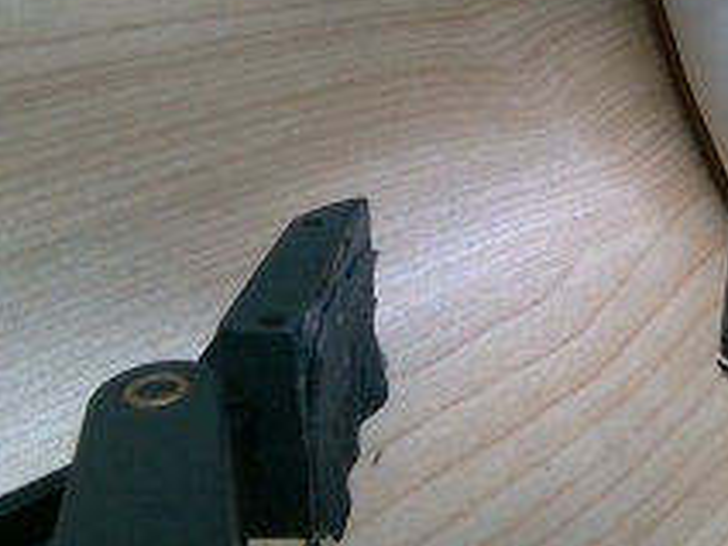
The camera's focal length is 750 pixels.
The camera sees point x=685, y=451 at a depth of 14 centimetres.
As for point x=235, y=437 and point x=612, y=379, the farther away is point x=612, y=379.
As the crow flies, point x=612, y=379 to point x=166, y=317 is 9 centimetres.
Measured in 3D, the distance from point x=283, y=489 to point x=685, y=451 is 10 centimetres.
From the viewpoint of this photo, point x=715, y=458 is 14 centimetres away.
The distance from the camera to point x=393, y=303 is 14 centimetres.
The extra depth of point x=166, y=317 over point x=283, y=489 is 6 centimetres.
